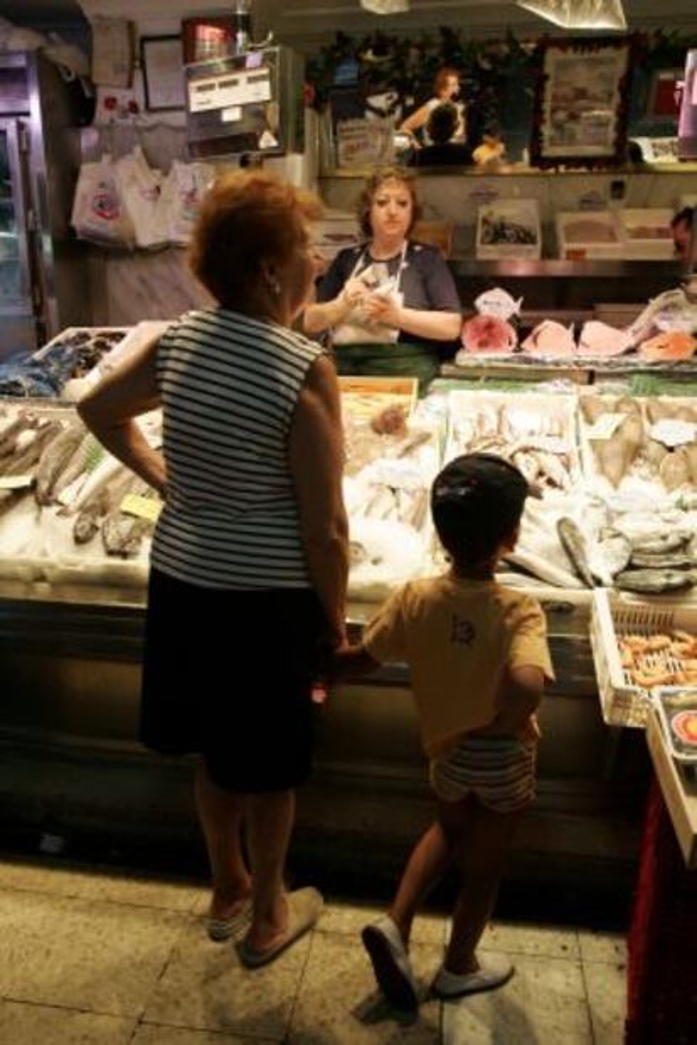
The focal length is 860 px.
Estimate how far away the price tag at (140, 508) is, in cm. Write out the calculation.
Endpoints: (122, 500), (160, 512)
True size ≈ 12.1 cm
Size in pixels = √((160 - 122)² + (512 - 500)²) = 40 px
Depth = focal length · true size / size in pixels = 860 · 12.1 / 40 = 260.1 cm
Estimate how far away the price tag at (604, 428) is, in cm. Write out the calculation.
Endpoints: (590, 440), (621, 412)
True size ≈ 14.9 cm
Size in pixels = √((621 - 590)² + (440 - 412)²) = 42 px
Depth = focal length · true size / size in pixels = 860 · 14.9 / 42 = 305.1 cm
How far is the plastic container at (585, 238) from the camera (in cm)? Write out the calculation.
Endpoints: (555, 235), (620, 235)
True size ≈ 35.1 cm
Size in pixels = 620 - 555 = 65 px
Depth = focal length · true size / size in pixels = 860 · 35.1 / 65 = 464.4 cm
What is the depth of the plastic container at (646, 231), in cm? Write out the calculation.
Endpoints: (620, 235), (672, 235)
True size ≈ 27.1 cm
Size in pixels = 672 - 620 = 52 px
Depth = focal length · true size / size in pixels = 860 · 27.1 / 52 = 448.2 cm
